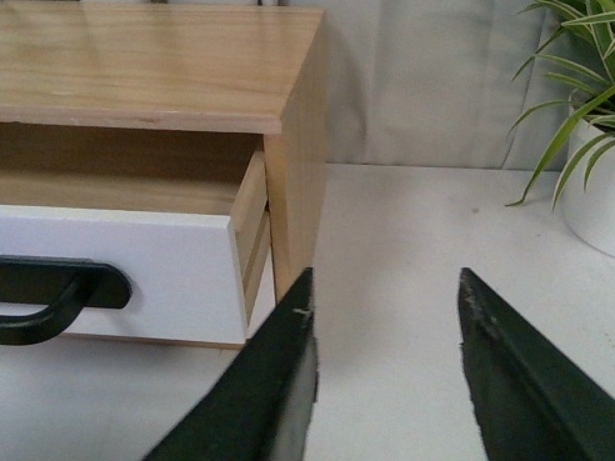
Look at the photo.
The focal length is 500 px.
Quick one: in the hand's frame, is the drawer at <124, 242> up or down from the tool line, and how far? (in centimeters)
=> down 7.4 centimeters
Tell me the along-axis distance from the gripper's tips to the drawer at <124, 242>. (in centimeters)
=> 10.3 centimeters
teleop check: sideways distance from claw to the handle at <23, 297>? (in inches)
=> left 6.4 inches
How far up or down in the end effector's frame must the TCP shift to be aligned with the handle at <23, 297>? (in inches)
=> down 4.2 inches
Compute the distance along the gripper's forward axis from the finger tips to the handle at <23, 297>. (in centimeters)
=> 10.2 centimeters
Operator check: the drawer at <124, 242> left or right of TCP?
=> left
